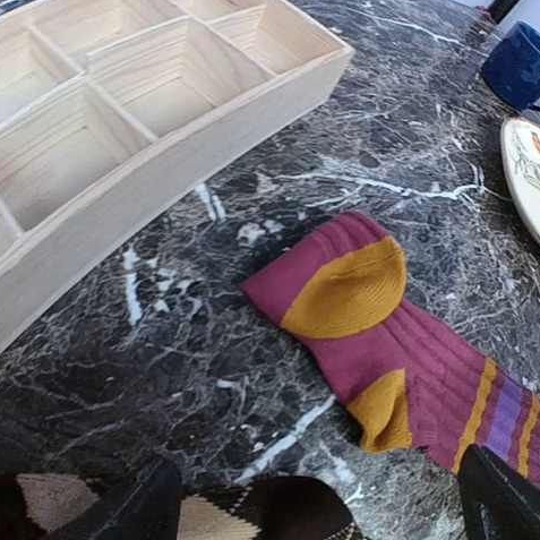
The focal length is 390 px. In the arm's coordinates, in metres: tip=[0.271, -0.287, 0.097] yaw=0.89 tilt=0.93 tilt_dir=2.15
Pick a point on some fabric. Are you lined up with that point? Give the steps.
Fabric: pixel (418, 387)
Where the gripper would land if lowered straight down: (246, 460)
Error right in the image ≈ 0.093 m
Error up in the image ≈ 0.038 m
Image right, in the arm's axes = (cos(yaw), sin(yaw)) = (cos(0.89), sin(0.89)) = (0.629, 0.777)
Image up, in the arm's axes = (-sin(yaw), cos(yaw)) = (-0.777, 0.629)
Move = error right × image right + error up × image up = 0.093 × (0.629, 0.777) + 0.038 × (-0.777, 0.629) = (0.029, 0.096) m
New position = tip + move = (0.271, -0.287) + (0.029, 0.096) = (0.300, -0.191) m
Distance to move = √(0.029² + 0.096²) = 0.100 m
Lined up (within 0.02 m)? 0.100 ≥ 0.02, so no
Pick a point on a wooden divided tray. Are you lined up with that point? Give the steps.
Wooden divided tray: pixel (103, 104)
Where the gripper would land if lowered straight down: (246, 460)
Error right in the image ≈ -0.096 m
Error up in the image ≈ 0.159 m
Image right, in the arm's axes = (cos(yaw), sin(yaw)) = (cos(0.89), sin(0.89)) = (0.629, 0.777)
Image up, in the arm's axes = (-sin(yaw), cos(yaw)) = (-0.777, 0.629)
Move = error right × image right + error up × image up = -0.096 × (0.629, 0.777) + 0.159 × (-0.777, 0.629) = (-0.184, 0.025) m
New position = tip + move = (0.271, -0.287) + (-0.184, 0.025) = (0.087, -0.262) m
Distance to move = √((-0.184)² + 0.025²) = 0.186 m
Lined up (within 0.02 m)? 0.186 ≥ 0.02, so no
